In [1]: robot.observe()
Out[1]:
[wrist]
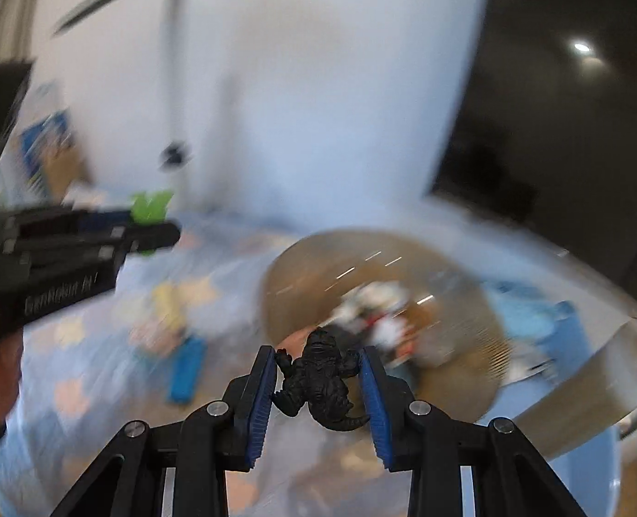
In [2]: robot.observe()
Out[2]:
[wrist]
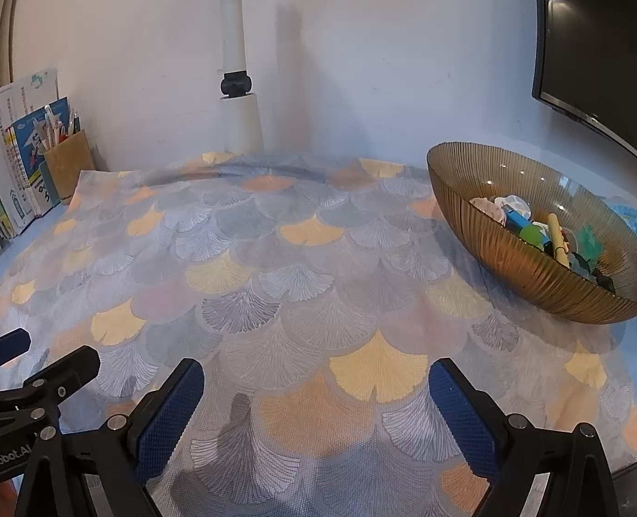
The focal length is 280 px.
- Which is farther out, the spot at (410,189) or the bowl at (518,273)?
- The spot at (410,189).
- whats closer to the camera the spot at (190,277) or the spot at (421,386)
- The spot at (421,386).
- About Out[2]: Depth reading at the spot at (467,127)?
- 12.9 inches.
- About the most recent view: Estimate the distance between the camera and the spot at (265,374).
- 5.9 inches.
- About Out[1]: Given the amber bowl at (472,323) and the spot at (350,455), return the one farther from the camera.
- The amber bowl at (472,323).
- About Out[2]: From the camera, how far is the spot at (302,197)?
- 11.4 inches.
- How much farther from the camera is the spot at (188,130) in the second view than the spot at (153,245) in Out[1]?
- 9.5 inches.
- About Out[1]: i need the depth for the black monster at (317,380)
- 4.4 inches.
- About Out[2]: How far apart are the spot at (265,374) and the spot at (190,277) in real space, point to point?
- 4.3 inches.
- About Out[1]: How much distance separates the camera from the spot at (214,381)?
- 9.8 inches.
